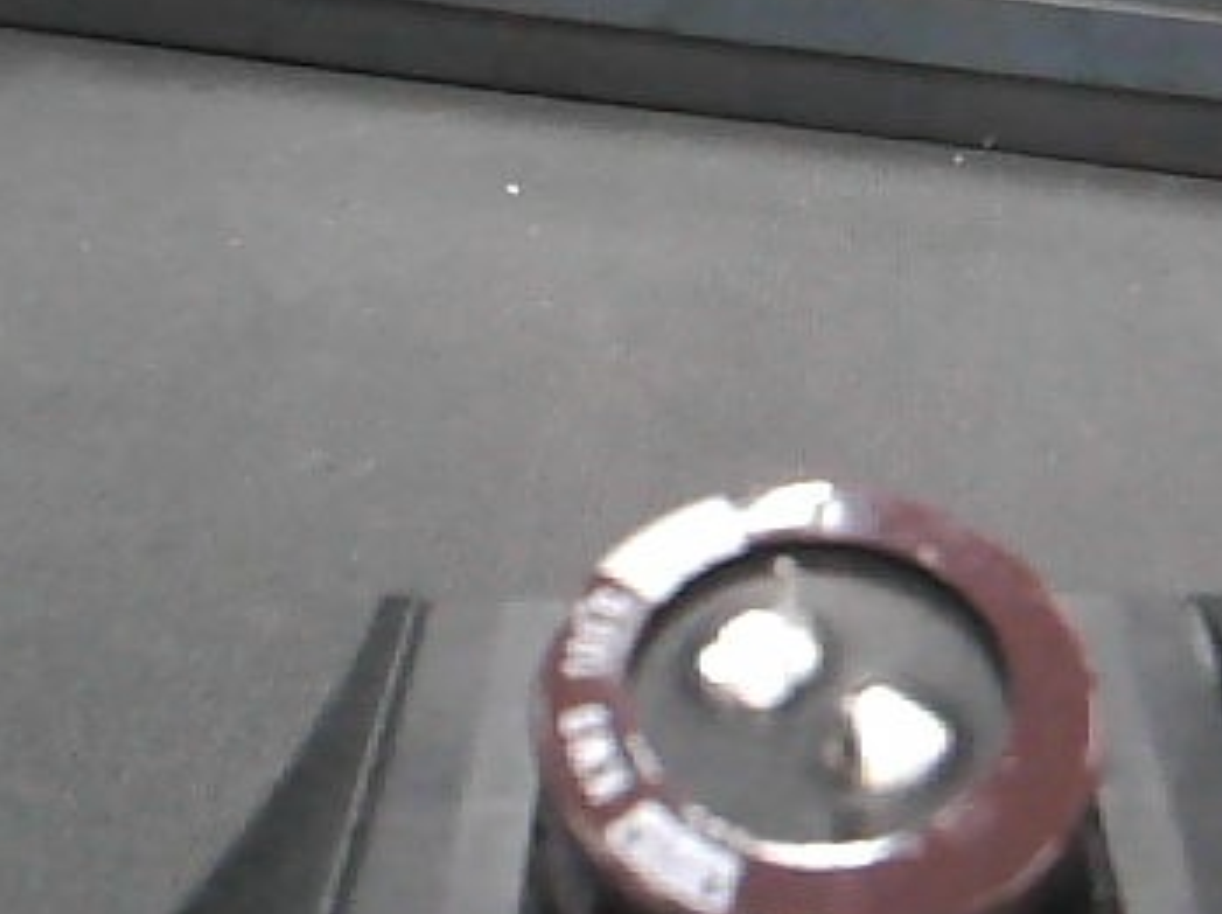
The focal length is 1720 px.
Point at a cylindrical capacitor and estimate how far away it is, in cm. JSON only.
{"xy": [817, 702], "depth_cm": 9.4}
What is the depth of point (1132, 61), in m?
0.793
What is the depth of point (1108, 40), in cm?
78.9
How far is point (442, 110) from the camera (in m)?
0.792
